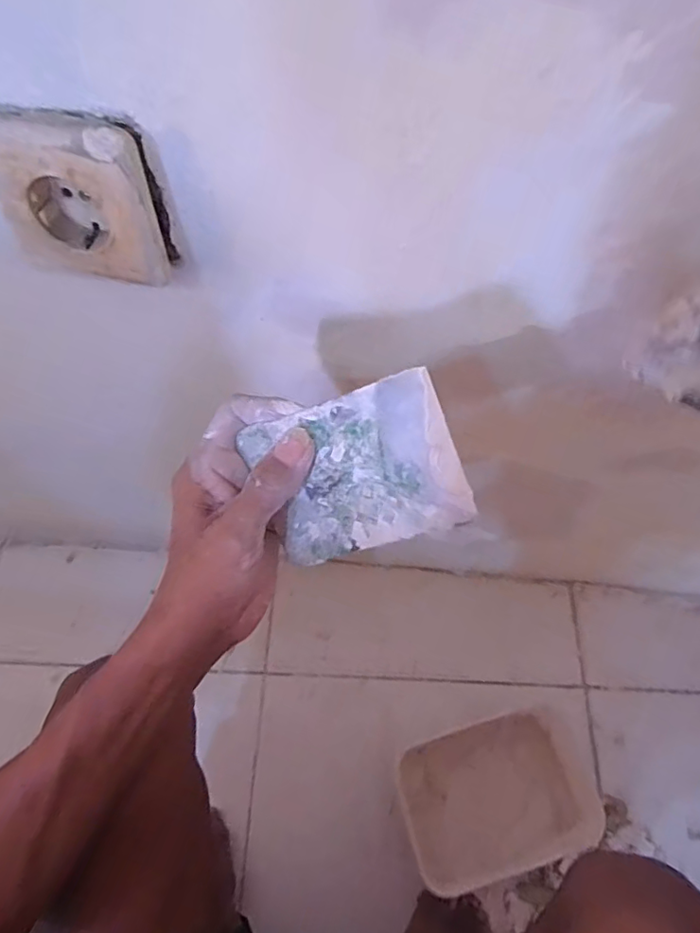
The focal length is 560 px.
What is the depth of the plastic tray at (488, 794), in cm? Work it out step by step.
Opposite edges: (409, 840), (590, 776)
Real size: about 21.5 cm
Apparent size = sqrt((590 - 409)^2 + (840 - 776)^2) = 192 px
Depth = focal length * real size / apparent size = 560 * 21.5 / 192 = 62.7 cm
